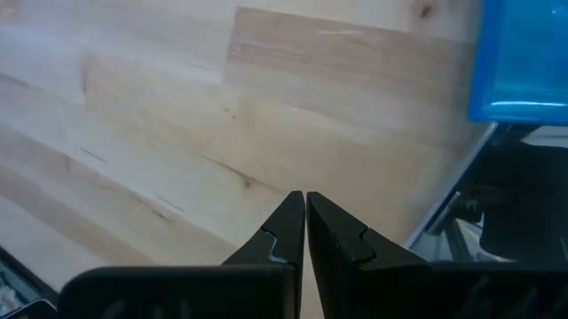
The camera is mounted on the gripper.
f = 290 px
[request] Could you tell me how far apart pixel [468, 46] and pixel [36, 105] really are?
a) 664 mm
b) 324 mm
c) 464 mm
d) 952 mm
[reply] b) 324 mm
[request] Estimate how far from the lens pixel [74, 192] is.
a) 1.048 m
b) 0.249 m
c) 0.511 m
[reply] b) 0.249 m
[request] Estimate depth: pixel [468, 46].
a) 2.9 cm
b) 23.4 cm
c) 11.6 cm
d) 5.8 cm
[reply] c) 11.6 cm
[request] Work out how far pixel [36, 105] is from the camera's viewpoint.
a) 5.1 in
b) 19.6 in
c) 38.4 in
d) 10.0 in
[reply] d) 10.0 in
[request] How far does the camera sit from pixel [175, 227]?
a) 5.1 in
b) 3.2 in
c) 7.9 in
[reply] c) 7.9 in
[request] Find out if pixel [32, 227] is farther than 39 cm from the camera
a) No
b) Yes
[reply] a) No
